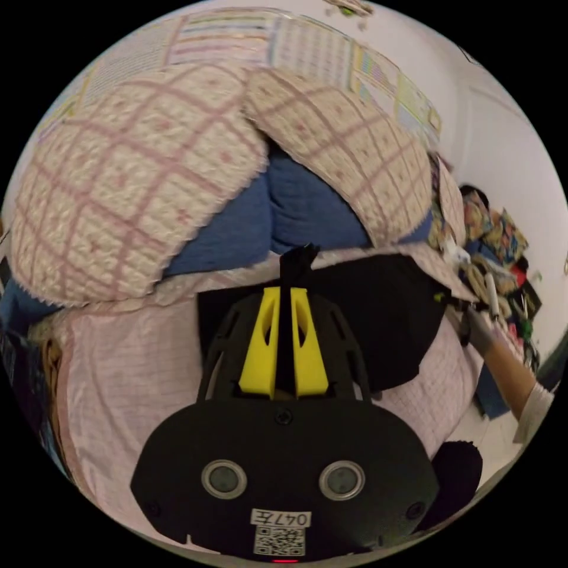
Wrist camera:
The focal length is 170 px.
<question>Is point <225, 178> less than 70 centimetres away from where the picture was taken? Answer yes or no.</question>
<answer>yes</answer>
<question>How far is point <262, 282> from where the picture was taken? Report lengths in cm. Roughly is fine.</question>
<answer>I'd estimate 51 centimetres.</answer>
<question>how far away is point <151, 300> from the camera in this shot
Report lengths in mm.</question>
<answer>Roughly 422 millimetres.</answer>
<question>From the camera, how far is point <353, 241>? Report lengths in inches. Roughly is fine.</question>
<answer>28 inches, roughly.</answer>
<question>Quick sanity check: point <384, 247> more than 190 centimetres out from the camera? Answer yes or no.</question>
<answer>no</answer>
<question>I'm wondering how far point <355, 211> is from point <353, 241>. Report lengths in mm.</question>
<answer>152 millimetres</answer>
